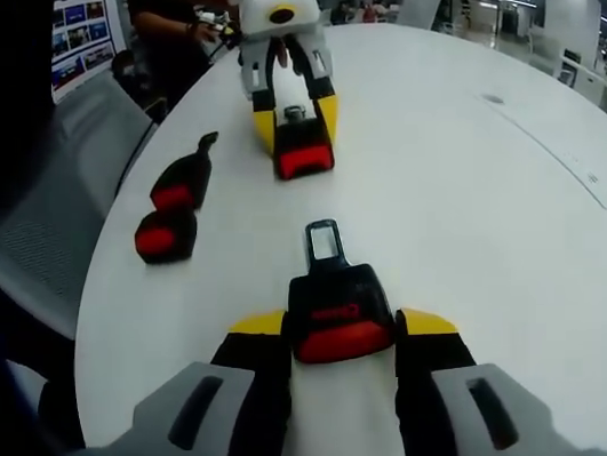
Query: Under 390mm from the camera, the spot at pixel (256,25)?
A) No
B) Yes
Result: B)
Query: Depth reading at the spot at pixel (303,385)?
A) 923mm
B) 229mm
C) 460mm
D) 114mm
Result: D)
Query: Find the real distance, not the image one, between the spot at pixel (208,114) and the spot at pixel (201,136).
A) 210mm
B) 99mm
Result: B)
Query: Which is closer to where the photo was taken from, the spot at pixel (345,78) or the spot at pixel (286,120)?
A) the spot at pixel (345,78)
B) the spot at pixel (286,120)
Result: B)
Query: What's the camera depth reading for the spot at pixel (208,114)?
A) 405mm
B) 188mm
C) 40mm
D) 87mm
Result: A)
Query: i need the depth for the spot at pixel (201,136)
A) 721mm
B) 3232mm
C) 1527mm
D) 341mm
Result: D)
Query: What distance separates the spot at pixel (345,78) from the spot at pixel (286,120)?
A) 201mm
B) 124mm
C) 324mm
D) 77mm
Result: A)
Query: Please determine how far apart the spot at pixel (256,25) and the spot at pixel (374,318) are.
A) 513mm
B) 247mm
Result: B)
